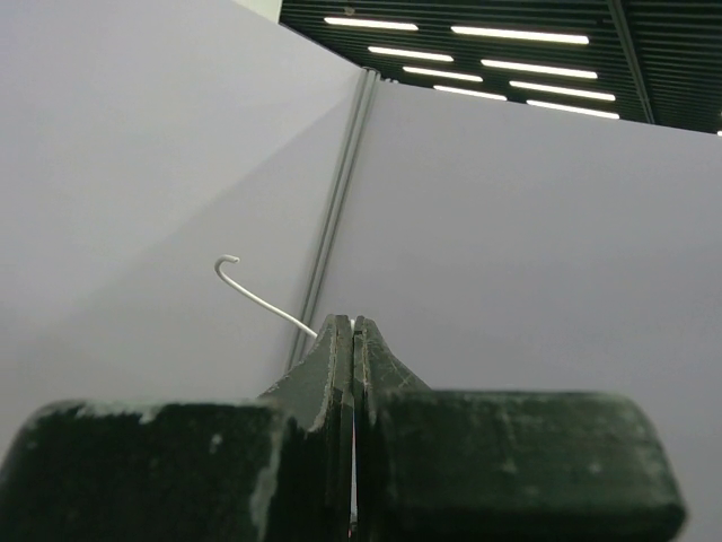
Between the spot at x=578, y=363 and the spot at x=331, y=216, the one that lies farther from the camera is the spot at x=331, y=216.
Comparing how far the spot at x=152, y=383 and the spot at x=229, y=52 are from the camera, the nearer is the spot at x=229, y=52.
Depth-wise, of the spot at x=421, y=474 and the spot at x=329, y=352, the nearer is the spot at x=421, y=474.
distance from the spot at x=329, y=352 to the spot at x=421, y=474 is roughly 77 mm
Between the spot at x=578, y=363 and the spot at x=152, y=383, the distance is 775 mm.
